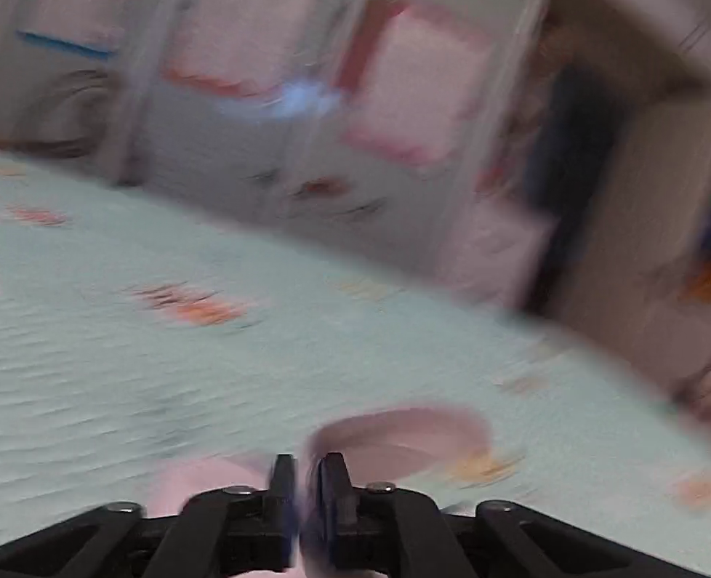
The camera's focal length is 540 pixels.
camera-nearest of the garment at (390, 435) and the point at (190, 166) ... The garment at (390, 435).
measured distance the garment at (390, 435) to the point at (648, 301) ... 260 centimeters.
nearest pick (the point at (155, 11), the point at (568, 363)) ... The point at (568, 363).
the point at (648, 301) depth from viewpoint ... 236 centimeters.
the point at (340, 203) distance from lens ... 209 centimeters.
camera depth of the point at (229, 3) ... 175 centimeters.
the point at (359, 94) depth (from camera) ... 196 centimeters.
